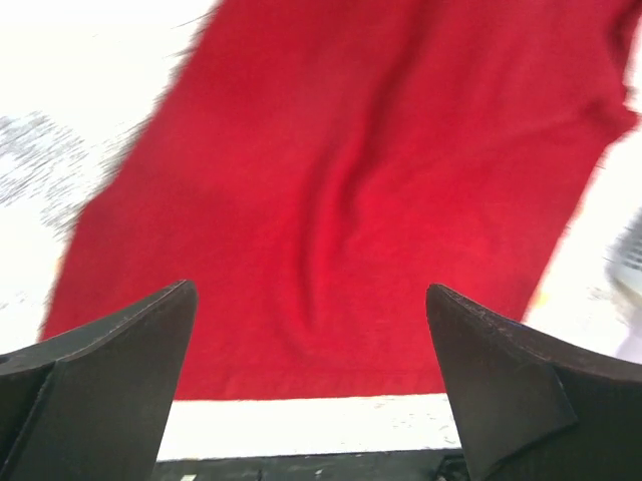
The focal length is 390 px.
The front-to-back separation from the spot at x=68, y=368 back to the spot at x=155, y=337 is 41mm.
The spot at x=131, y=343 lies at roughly 99mm from the camera.
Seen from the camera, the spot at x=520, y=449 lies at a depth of 83mm.
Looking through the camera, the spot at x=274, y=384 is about 337mm away.
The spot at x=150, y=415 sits 111mm from the camera.
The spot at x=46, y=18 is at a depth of 182mm.
